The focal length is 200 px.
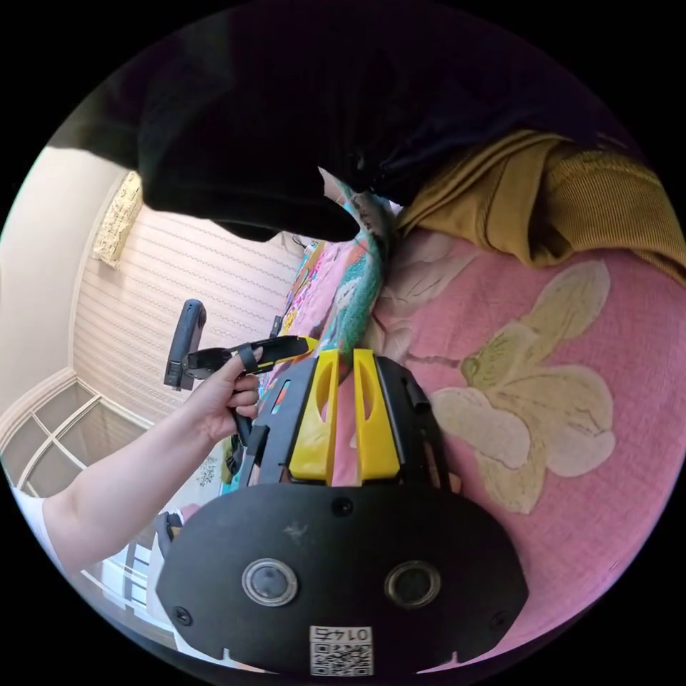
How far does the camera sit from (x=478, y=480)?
55 millimetres

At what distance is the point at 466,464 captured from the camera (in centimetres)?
6.2

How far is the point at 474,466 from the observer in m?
0.059

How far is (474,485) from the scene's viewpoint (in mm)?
55

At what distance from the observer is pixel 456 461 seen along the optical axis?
6.6 cm
